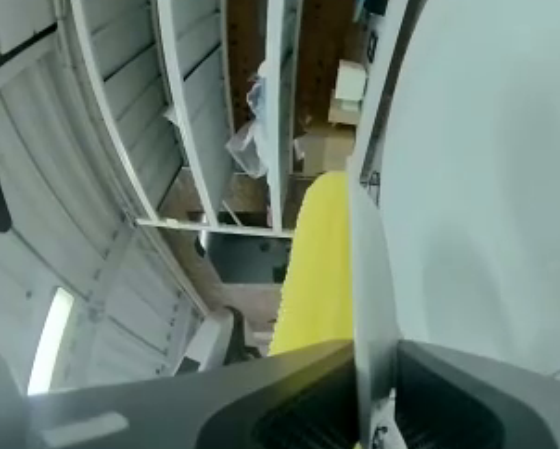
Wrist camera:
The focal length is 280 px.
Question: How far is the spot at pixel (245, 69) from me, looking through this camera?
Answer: Roughly 159 centimetres.

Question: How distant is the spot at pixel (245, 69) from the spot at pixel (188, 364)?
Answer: Roughly 171 centimetres.

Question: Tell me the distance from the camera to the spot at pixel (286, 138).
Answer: Roughly 163 centimetres.

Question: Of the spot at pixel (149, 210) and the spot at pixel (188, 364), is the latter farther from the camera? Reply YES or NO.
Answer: NO.

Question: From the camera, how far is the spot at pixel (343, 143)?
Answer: Roughly 126 centimetres.

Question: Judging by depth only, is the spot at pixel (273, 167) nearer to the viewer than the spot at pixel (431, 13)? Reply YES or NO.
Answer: NO.

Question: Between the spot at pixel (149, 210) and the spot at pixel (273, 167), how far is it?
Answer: Roughly 91 centimetres.

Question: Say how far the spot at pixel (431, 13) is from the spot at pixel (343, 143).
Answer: Roughly 100 centimetres.

